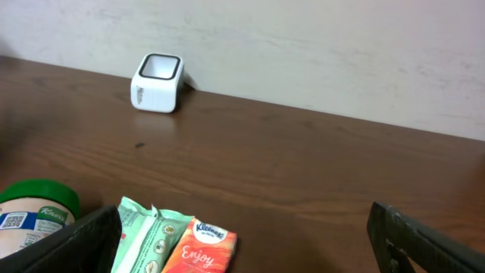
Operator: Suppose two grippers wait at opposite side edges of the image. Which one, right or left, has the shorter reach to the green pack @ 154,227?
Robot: left
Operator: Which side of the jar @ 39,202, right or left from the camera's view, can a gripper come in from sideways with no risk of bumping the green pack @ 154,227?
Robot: left
